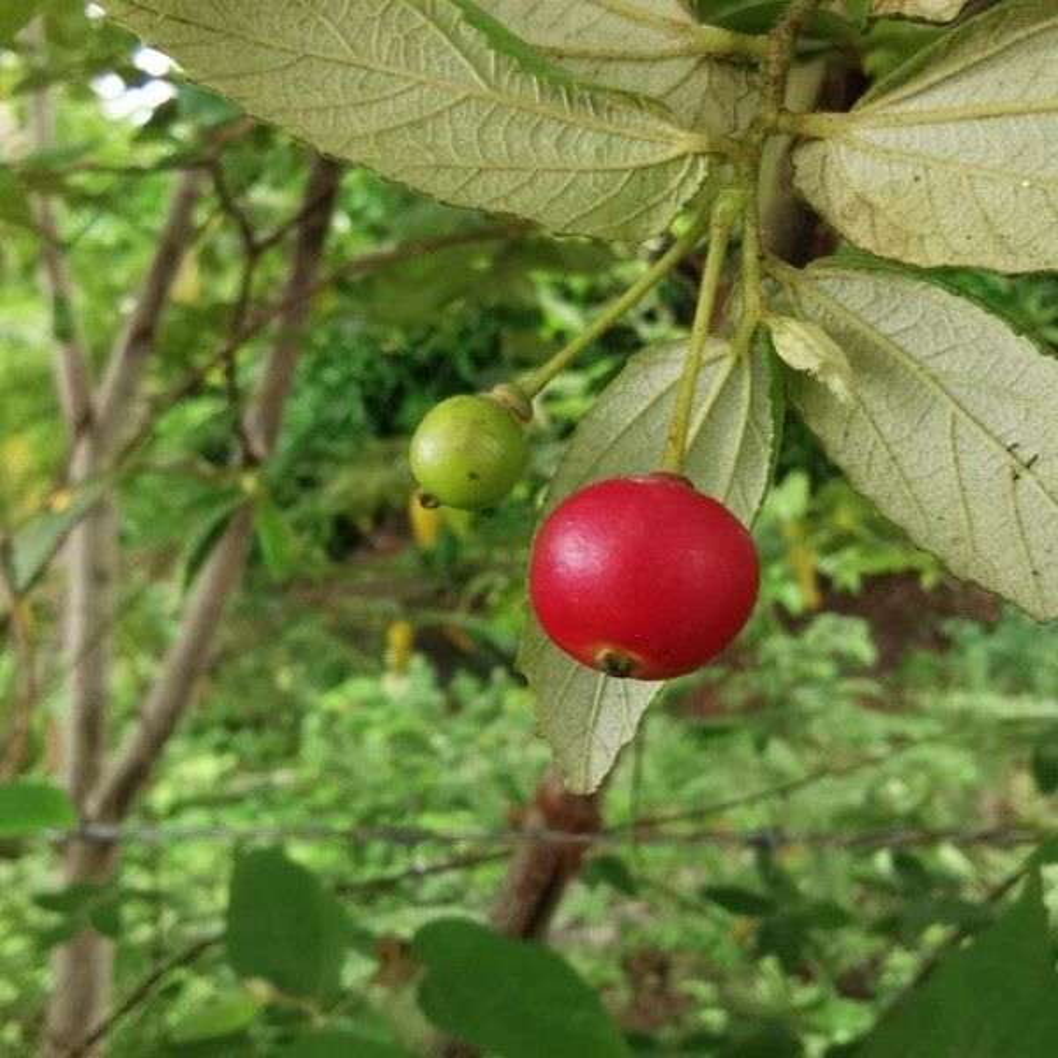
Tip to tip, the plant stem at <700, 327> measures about 0.029 metres.
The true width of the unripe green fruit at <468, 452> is 0.011 metres.
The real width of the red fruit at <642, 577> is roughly 0.022 metres.
